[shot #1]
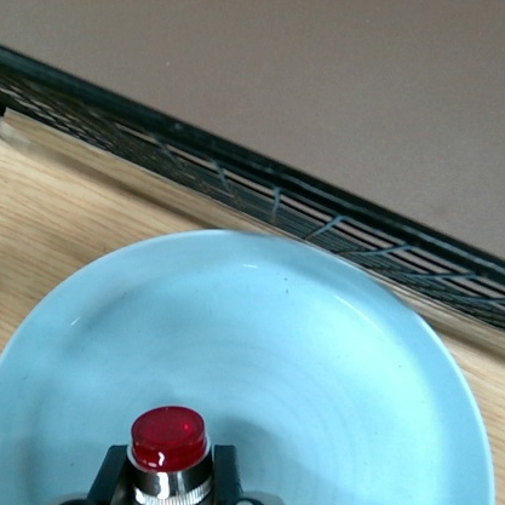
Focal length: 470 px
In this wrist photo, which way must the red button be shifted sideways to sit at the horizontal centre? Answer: right
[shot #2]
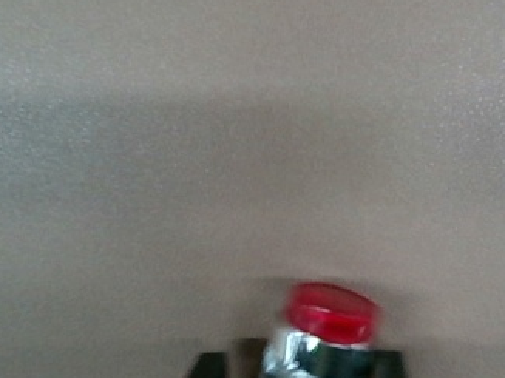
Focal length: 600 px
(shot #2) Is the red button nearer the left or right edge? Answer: right
